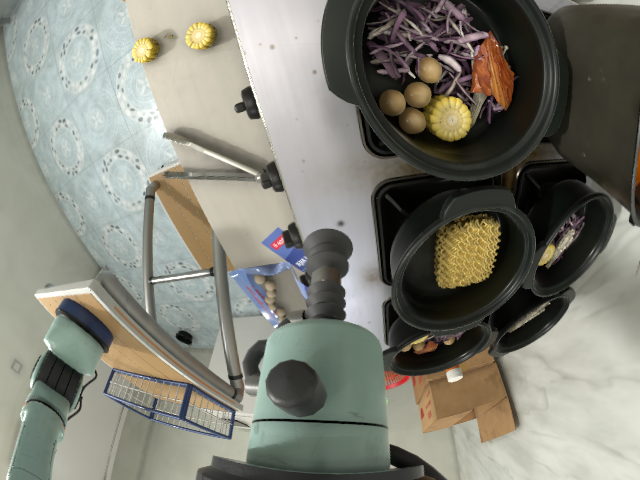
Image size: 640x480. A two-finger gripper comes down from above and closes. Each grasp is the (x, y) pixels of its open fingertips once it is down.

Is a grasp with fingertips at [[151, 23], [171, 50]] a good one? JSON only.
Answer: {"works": false, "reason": "slips"}

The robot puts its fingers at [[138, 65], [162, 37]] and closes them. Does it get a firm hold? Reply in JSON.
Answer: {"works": true}

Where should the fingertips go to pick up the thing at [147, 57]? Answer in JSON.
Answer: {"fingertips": [[146, 67], [152, 32]]}

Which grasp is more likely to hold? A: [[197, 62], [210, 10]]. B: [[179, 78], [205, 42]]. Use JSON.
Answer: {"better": "A", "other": "finger_hits_object"}

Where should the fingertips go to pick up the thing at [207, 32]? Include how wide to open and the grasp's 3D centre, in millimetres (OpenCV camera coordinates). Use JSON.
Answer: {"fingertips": [[197, 55], [211, 18]], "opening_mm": 62, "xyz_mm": [-170, -299, 255]}

